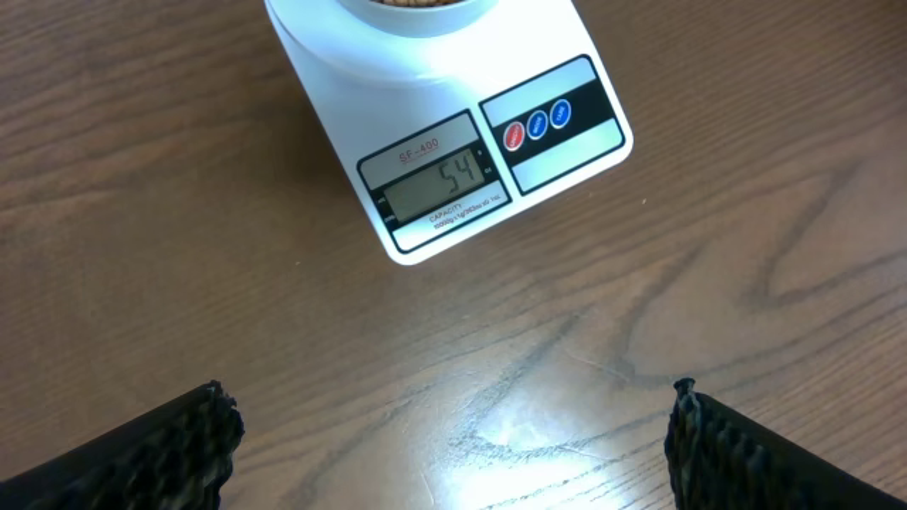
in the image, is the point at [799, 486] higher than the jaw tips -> no
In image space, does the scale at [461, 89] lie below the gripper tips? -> no
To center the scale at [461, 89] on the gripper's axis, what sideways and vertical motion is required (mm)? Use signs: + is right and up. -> [2, 44]
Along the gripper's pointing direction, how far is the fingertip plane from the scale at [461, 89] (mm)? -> 189
